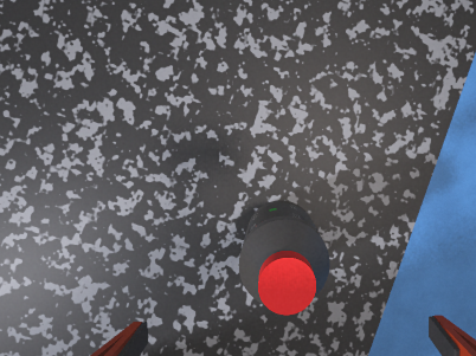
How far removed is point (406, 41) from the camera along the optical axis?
287mm

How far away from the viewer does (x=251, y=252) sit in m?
0.222

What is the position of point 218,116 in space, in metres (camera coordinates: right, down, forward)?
(-0.015, -0.050, 0.305)

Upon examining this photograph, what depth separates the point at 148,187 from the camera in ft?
1.034

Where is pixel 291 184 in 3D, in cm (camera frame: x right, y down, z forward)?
(4.5, 0.5, 30.5)

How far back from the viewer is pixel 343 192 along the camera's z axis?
0.990 ft

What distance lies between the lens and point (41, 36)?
31.2 centimetres

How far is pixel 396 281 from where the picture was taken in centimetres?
30.5

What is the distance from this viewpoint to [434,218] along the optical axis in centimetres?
29.7

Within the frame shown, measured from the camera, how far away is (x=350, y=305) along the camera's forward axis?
1.015 feet
